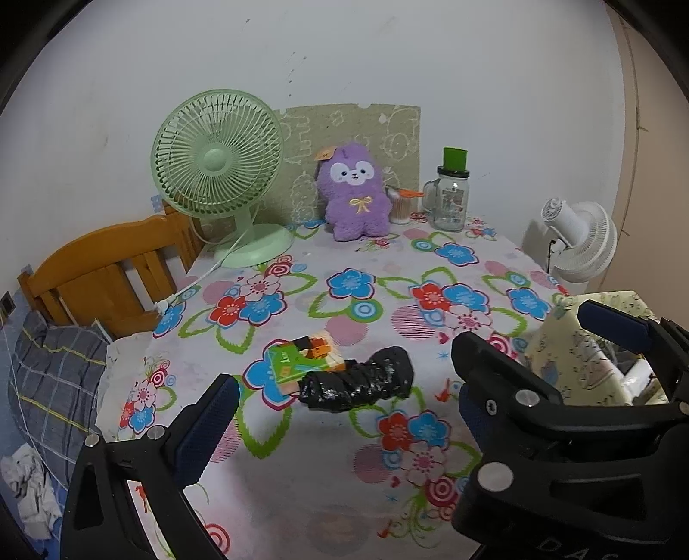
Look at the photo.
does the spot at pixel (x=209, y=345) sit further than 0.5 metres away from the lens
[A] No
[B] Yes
A
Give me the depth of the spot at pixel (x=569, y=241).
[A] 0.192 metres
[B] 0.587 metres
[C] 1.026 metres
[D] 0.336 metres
B
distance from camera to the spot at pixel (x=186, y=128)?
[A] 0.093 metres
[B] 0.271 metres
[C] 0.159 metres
B
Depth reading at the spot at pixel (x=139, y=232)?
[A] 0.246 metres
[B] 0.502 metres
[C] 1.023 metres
B
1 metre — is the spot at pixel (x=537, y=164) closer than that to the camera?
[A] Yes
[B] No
A
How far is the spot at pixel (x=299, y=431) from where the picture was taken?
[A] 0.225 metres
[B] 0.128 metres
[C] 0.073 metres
A
